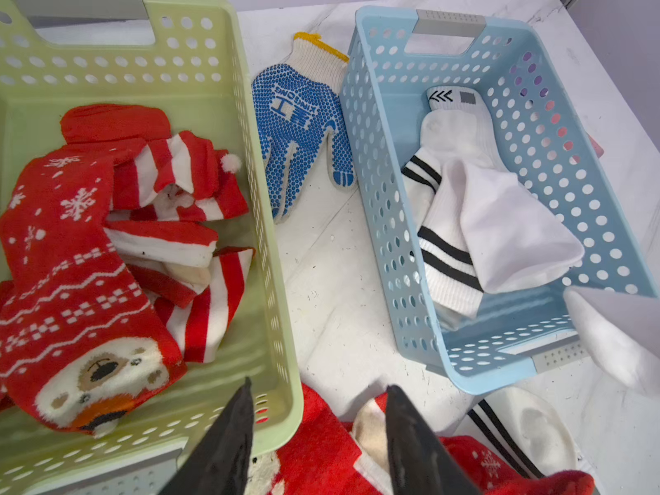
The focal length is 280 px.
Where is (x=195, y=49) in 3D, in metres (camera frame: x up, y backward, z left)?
(0.159, -0.233, 0.115)

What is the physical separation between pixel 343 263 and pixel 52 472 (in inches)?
8.89

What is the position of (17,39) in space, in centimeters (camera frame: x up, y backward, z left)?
(14.2, -19.6, 22.8)

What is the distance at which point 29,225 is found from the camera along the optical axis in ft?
0.540

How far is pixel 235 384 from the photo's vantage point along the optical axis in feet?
0.716

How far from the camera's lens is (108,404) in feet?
0.581

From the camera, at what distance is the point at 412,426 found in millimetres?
76

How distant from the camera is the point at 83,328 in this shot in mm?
157

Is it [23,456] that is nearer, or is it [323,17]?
[23,456]

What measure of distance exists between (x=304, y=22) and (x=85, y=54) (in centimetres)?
23.2

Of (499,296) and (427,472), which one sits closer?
(427,472)

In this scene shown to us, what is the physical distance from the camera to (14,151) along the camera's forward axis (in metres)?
0.224

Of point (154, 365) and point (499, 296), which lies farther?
point (499, 296)

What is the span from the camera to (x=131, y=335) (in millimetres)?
173

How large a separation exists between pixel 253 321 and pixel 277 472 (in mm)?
100

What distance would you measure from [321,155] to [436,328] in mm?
195

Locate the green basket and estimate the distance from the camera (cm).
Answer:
[272, 257], 17.0 cm

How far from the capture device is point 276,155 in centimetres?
25.9
